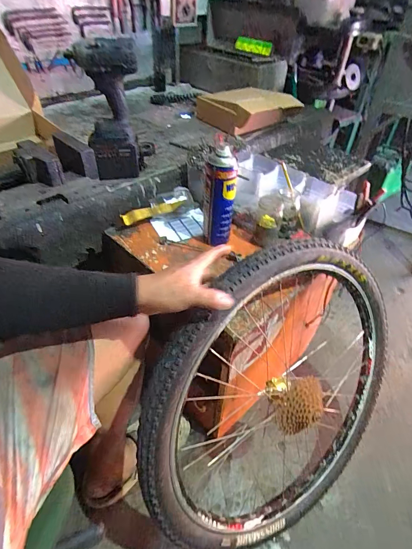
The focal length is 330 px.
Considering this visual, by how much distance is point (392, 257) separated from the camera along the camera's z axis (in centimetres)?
153.1

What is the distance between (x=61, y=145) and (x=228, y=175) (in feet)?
1.42

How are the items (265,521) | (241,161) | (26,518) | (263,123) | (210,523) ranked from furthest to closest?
(263,123)
(241,161)
(265,521)
(210,523)
(26,518)

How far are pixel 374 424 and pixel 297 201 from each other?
0.67 metres

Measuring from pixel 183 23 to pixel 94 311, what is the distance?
1.34 m

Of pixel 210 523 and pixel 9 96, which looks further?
pixel 9 96

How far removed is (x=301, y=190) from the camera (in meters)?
0.84

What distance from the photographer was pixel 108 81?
70.3 cm

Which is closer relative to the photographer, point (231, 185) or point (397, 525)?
point (231, 185)

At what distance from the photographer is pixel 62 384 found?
48.0 centimetres

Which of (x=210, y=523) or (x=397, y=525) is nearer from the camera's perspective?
(x=210, y=523)

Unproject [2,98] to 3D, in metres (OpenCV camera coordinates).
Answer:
(-0.615, -0.531, 0.990)

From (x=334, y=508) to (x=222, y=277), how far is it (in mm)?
689

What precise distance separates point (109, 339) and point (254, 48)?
147.1 cm

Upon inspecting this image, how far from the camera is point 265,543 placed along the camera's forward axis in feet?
2.41

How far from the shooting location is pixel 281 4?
1349 mm

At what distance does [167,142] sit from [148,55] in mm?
520

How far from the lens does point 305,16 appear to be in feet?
3.98

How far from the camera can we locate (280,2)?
1.32 m

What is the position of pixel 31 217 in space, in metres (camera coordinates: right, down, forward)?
(-0.370, -0.120, 0.697)

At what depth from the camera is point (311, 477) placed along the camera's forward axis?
0.79 m

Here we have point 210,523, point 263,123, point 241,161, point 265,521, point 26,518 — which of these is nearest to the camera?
point 26,518

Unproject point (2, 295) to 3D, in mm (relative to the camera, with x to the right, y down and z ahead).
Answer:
(-276, 29, 445)
